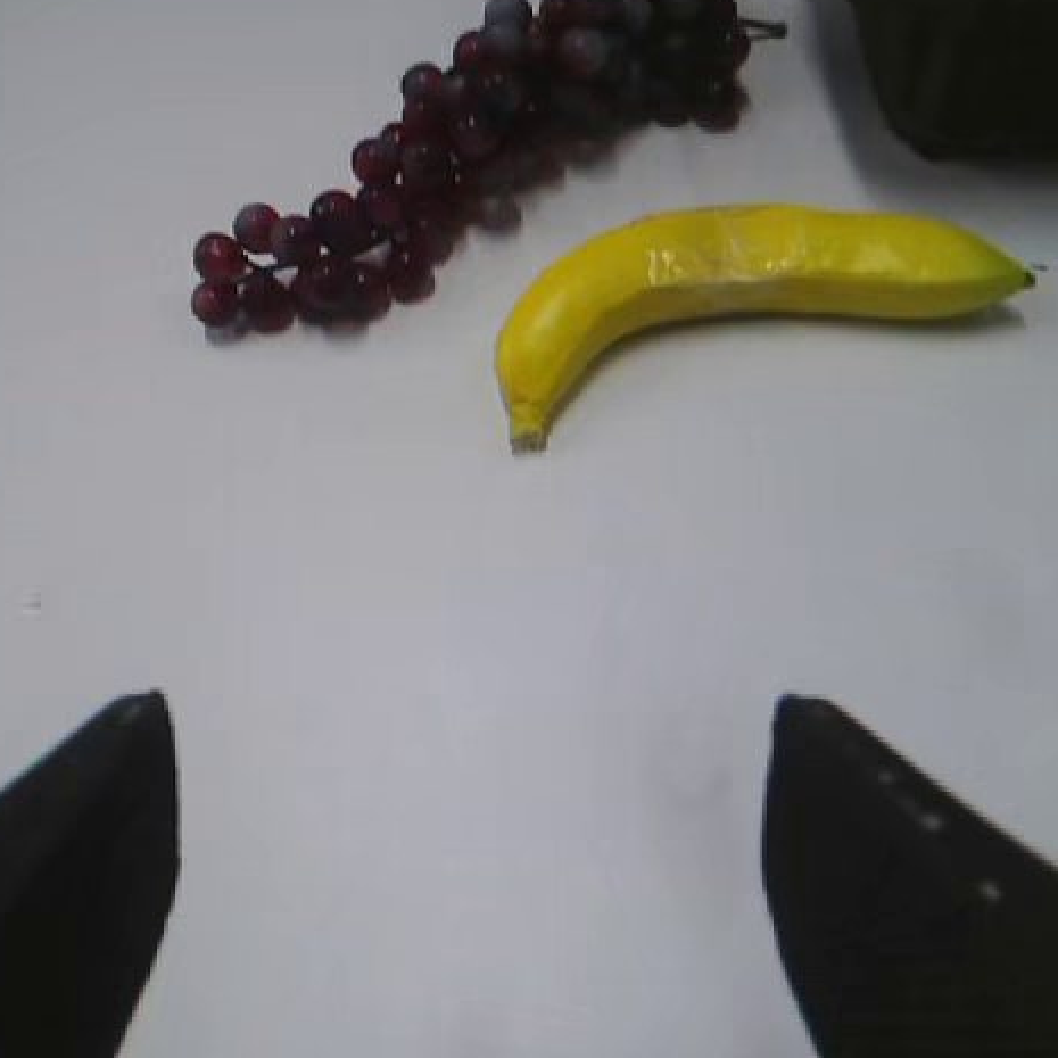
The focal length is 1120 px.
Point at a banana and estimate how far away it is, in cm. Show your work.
Position in the image: (749, 285)
Edge pixels: (496, 363), (952, 223)
Size in pixels = sqrt((952 - 496)^2 + (363 - 223)^2) = 477 px
True size ≈ 15.6 cm
Depth = focal length * true size / size in pixels = 1120 * 15.6 / 477 = 36.6 cm
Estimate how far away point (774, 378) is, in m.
0.38
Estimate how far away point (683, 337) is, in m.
0.39
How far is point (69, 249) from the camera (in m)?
0.44
